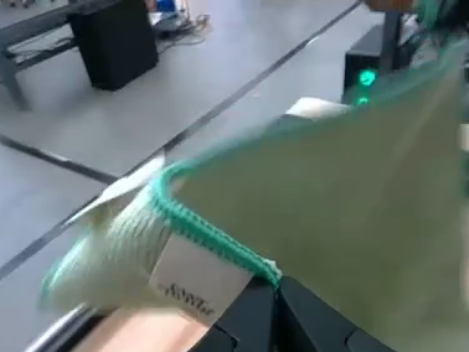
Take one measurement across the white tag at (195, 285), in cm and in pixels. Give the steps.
Real size ≈ 1.7 cm
Opposite edges: (184, 308), (212, 253)
Size in the image = √((212 - 184)² + (308 - 253)²) = 62 px
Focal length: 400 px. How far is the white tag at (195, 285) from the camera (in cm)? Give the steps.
Depth = focal length · real size / size in the image = 400 · 1.7 / 62 = 11.0 cm
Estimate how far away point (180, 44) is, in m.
3.69
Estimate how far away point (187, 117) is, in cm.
260.5
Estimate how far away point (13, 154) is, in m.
2.52
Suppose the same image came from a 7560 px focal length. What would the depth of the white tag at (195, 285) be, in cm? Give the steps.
Depth = focal length · real size / size in the image = 7560 · 1.7 / 62 = 207.3 cm
